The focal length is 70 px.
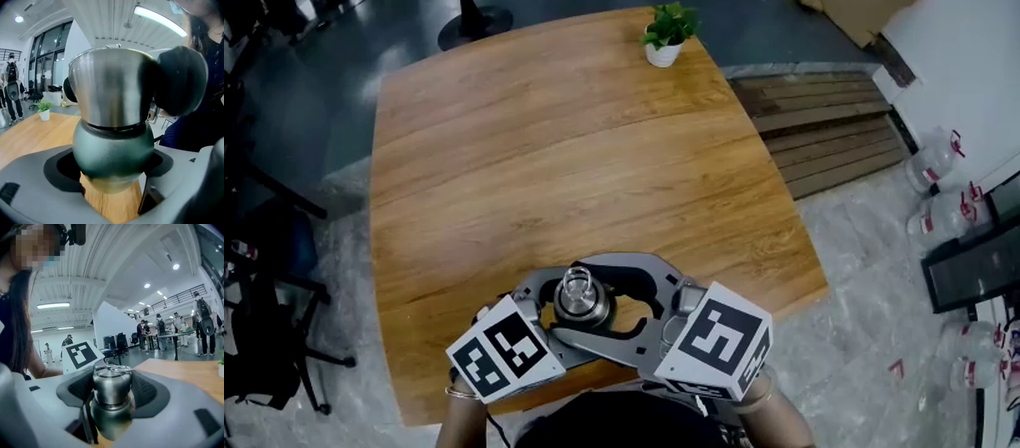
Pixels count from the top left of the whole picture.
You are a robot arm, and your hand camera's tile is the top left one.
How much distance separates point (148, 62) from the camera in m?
0.039

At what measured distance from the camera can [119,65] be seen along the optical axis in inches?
1.42

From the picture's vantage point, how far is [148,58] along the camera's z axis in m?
0.037

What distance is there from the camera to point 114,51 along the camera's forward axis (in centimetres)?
3.2

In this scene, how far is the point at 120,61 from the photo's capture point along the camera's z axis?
0.035 metres

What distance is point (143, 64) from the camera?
0.125ft
